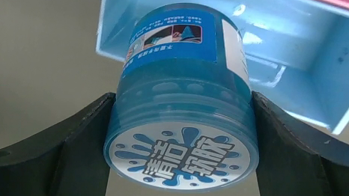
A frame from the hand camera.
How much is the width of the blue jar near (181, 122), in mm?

roughly 59 millimetres

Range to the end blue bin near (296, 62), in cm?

roughly 24.3 centimetres

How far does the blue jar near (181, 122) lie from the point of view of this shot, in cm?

roughly 10.0 centimetres

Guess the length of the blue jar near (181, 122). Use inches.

roughly 3.5 inches

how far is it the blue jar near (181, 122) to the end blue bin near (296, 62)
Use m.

roughly 0.174 metres

